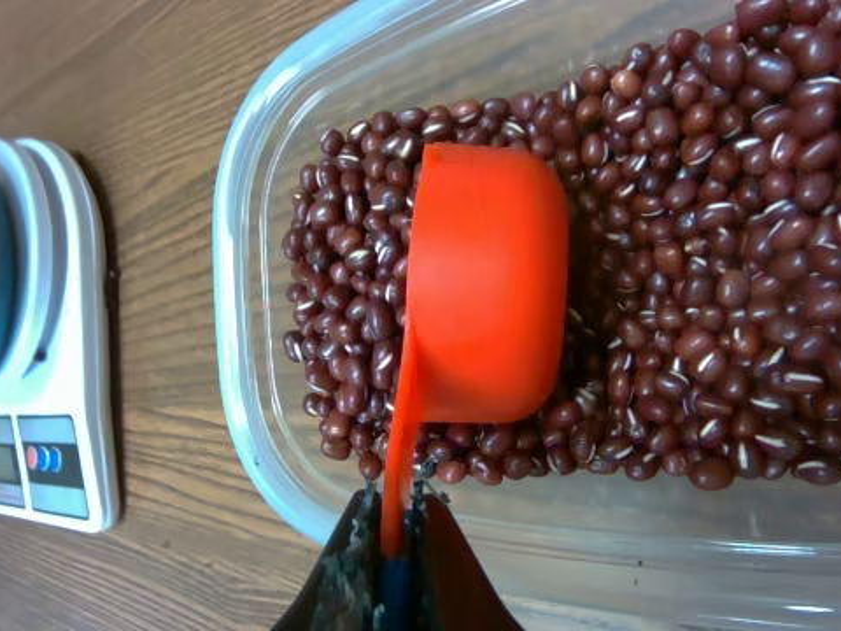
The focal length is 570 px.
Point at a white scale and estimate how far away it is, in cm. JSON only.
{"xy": [37, 419], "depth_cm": 30.7}
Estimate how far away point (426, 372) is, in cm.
10.0
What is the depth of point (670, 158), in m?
0.115
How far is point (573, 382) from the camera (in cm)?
12.3
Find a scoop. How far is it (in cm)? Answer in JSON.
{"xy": [489, 239], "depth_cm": 9.8}
